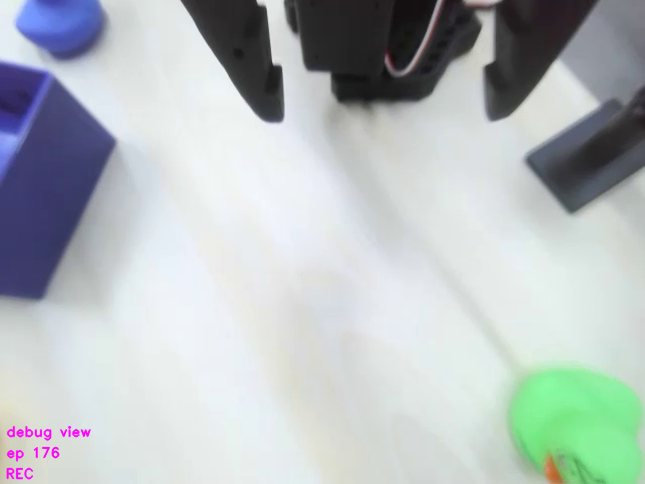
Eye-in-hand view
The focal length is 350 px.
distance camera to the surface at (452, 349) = 25.6 cm.
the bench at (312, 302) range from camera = 26.4 cm.
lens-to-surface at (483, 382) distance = 25.2 cm.
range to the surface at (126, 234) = 27.5 cm.
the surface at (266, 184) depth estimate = 27.3 cm.
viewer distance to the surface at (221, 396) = 25.9 cm.
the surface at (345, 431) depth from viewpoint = 25.2 cm.
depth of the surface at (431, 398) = 25.2 cm.
